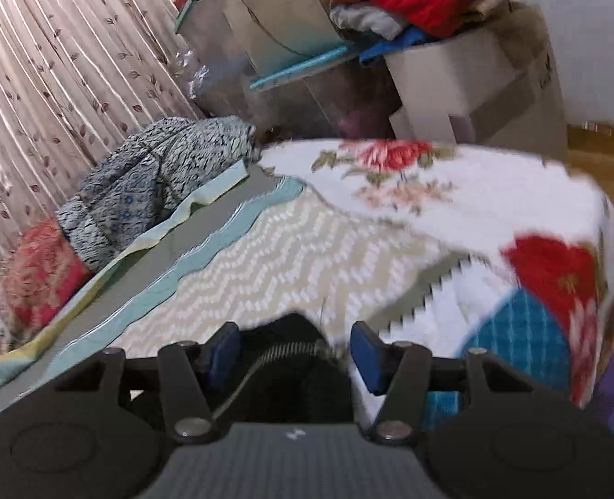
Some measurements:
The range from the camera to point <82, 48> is 92.4 centimeters.
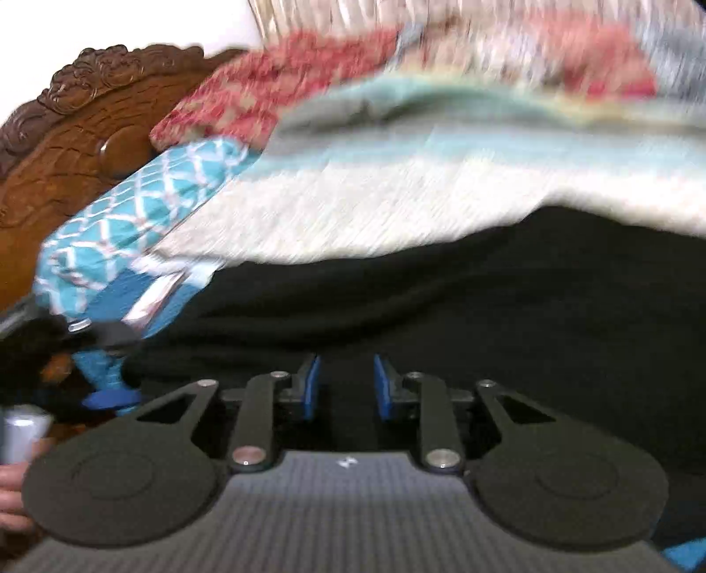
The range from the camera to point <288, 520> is 4.2 centimeters.
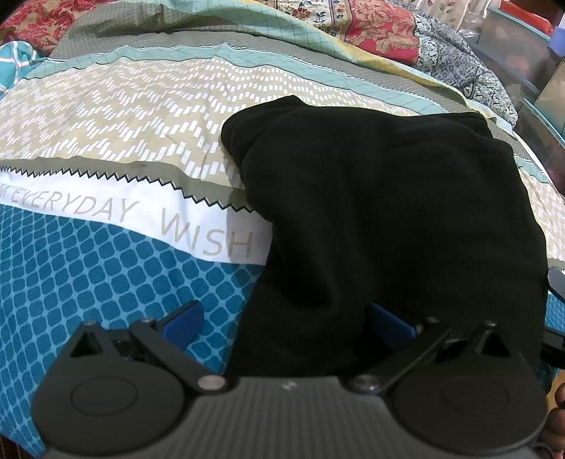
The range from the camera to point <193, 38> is 39.2 centimeters.
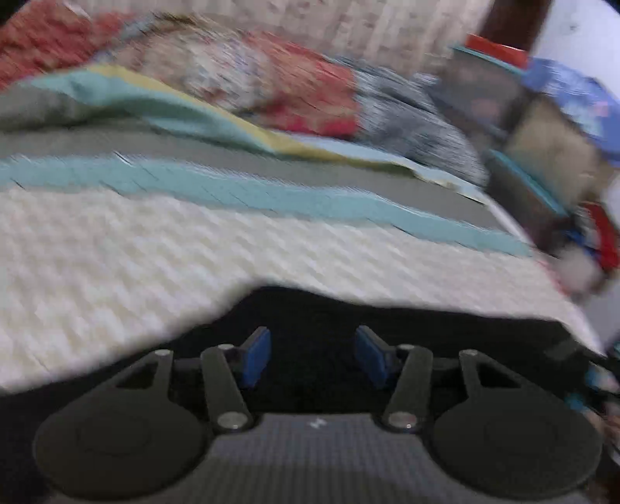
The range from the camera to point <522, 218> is 77.5 centimeters.
